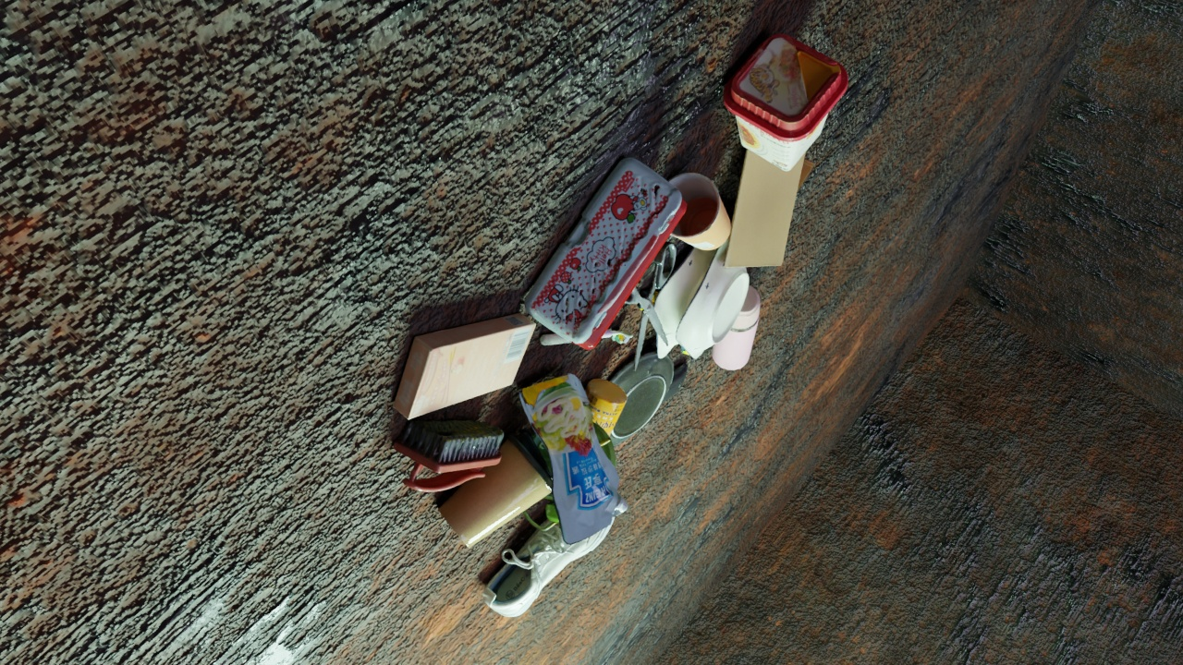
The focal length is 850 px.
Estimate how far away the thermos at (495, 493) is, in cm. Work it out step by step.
Opposite edges: (449, 527), (534, 458)
True span parallel to the image plane: about 13.2 cm
Span in pixels = sqrt((534 - 449)^2 + (527 - 458)^2) = 109 px
Distance from the camera = focal length * true span / span in pixels = 850 * 13.2 / 109 = 102.9 cm
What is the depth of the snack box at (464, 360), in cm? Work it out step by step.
Opposite edges: (400, 381), (532, 336)
True span parallel to the image plane: about 14.1 cm
Span in pixels = sqrt((532 - 400)^2 + (381 - 336)^2) = 139 px
Distance from the camera = focal length * true span / span in pixels = 850 * 14.1 / 139 = 86.2 cm
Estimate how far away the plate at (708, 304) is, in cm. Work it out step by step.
Opposite edges: (736, 267), (690, 356)
True span parallel to the image plane: about 14.2 cm
Span in pixels = sqrt((736 - 690)^2 + (356 - 267)^2) = 100 px
Distance from the camera = focal length * true span / span in pixels = 850 * 14.2 / 100 = 120.7 cm
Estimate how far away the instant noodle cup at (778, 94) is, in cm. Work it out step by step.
Opposite edges: (810, 47), (748, 150)
True span parallel to the image plane: about 14.3 cm
Span in pixels = sqrt((810 - 748)^2 + (150 - 47)^2) = 120 px
Distance from the camera = focal length * true span / span in pixels = 850 * 14.3 / 120 = 101.3 cm
